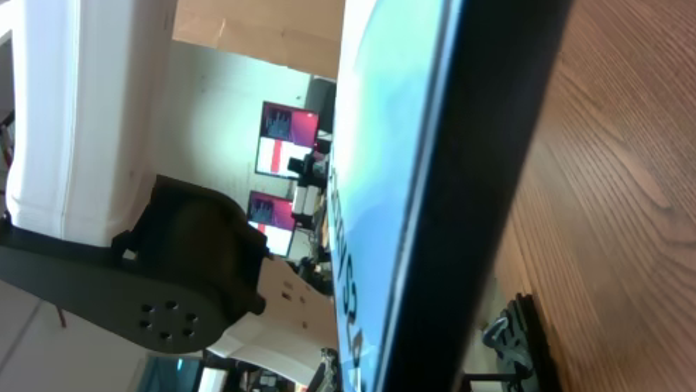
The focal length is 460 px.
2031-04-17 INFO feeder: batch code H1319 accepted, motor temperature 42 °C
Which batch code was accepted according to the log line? The accepted batch code was H1319.
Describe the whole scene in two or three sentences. A black-edged panel with a bright bluish face fills the middle of the tilted view, next to a brown wood-grain surface on the right. On the left are a thick white casing and a black bracket with small holes. Two lit monitors stand in the background near a pale wall.
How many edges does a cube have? A cube has 12 edges.
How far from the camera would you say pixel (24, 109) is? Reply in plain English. About 20.7 cm.
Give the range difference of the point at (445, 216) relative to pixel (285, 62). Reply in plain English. Looks like -71.9 cm.
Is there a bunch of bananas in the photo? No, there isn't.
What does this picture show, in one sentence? It shows a tilted indoor view of a bluish panel with a black edge beside a wood-grain surface, with white and black equipment and monitors behind it.
